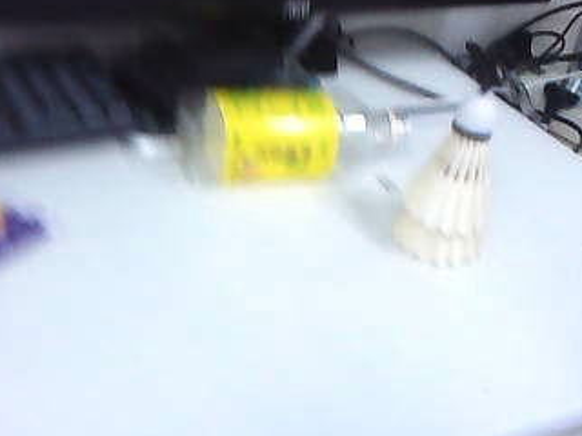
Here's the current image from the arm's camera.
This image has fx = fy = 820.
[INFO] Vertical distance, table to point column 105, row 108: 1.0 in
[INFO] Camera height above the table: 12.8 in
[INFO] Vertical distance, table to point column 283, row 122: 2.0 in
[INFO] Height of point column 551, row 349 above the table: 0.0 in
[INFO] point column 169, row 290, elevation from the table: 0.0 in
